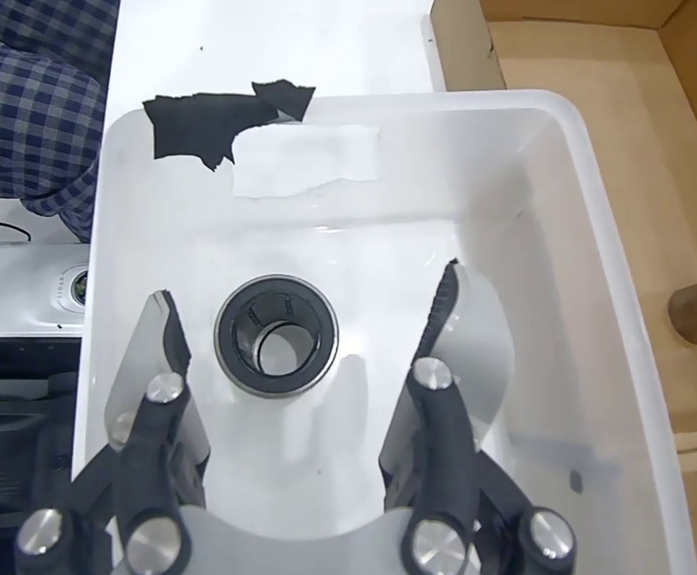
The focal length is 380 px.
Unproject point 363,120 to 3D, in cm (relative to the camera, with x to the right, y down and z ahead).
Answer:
(0.5, -7.0, 16.0)

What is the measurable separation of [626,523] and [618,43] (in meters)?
0.356

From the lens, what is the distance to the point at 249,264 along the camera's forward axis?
0.231 metres

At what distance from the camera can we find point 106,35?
408mm

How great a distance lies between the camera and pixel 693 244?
0.874 feet

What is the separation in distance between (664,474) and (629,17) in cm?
36.1

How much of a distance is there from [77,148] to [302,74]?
260mm

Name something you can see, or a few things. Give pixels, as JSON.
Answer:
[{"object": "black ring bearing", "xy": [277, 336]}]

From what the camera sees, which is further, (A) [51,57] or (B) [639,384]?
(A) [51,57]

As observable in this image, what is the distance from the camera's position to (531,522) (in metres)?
0.070

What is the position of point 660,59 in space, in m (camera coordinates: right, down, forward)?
(0.258, -0.187, 0.313)

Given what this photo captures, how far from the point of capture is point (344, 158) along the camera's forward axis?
183 millimetres

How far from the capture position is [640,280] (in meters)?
0.254

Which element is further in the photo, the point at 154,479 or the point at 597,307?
the point at 597,307

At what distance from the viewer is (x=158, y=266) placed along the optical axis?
8.68 inches

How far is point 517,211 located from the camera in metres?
0.197

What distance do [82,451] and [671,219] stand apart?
36.1 centimetres

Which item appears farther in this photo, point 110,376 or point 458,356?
point 110,376
